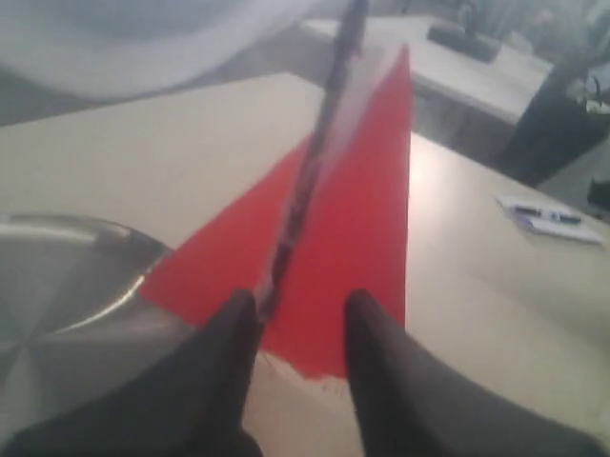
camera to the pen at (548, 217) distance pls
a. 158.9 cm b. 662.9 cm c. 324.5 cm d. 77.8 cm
d.

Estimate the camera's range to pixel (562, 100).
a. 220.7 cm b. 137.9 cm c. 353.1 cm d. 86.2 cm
b.

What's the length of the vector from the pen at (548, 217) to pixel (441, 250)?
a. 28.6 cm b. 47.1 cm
a.

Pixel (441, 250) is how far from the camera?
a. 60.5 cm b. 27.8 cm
a.

